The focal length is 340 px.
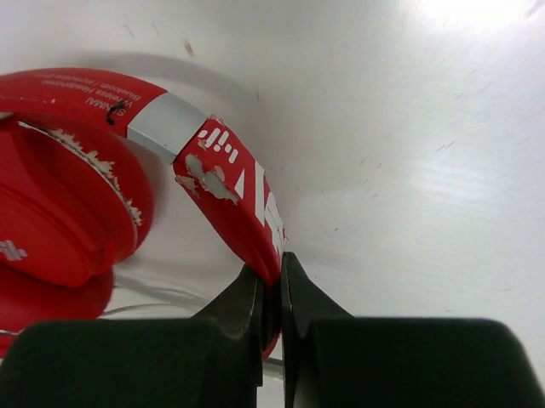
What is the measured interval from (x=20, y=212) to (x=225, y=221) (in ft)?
0.280

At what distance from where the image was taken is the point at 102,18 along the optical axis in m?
0.142

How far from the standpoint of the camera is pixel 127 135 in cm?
8.7

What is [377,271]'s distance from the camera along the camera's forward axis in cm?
18.8

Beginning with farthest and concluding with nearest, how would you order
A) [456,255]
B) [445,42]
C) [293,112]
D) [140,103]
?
[456,255]
[293,112]
[445,42]
[140,103]

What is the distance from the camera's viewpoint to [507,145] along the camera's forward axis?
0.459 feet

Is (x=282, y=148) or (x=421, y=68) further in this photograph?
(x=282, y=148)

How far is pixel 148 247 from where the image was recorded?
8.30 inches

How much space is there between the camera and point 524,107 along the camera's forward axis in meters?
0.131

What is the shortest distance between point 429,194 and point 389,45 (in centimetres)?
7.0

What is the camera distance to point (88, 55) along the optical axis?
152mm

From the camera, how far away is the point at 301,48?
5.29 inches

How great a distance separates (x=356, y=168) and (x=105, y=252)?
0.121m

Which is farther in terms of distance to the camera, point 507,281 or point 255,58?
point 507,281

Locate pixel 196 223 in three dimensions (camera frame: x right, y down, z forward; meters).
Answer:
(-0.048, 0.009, 0.193)

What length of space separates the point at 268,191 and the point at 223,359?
0.079 m

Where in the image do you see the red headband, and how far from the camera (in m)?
(243, 213), 0.098 m

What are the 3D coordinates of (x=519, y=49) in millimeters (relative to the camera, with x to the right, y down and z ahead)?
(88, -58, 122)

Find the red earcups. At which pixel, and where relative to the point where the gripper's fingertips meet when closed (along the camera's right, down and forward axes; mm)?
(60, 221), offset (-84, -16, -17)
